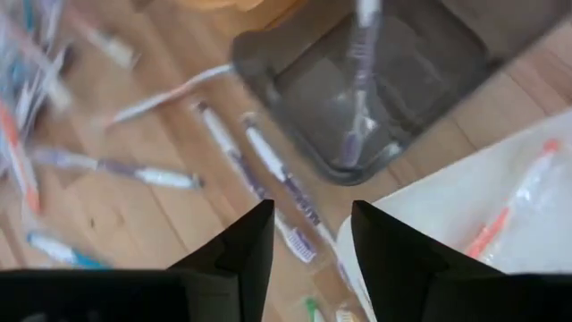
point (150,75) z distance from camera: 31cm.
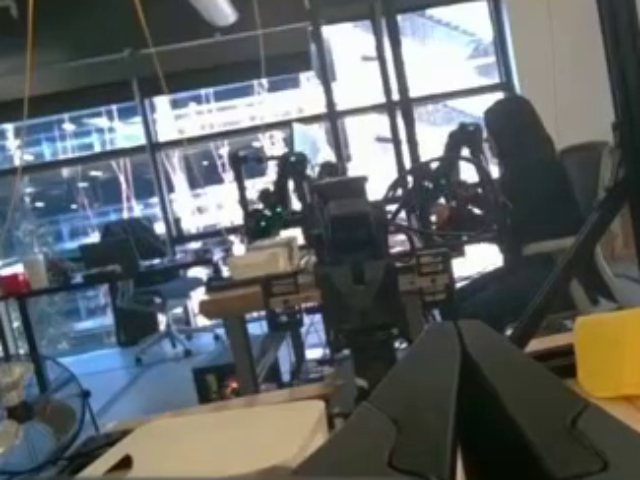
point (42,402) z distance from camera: 327cm.
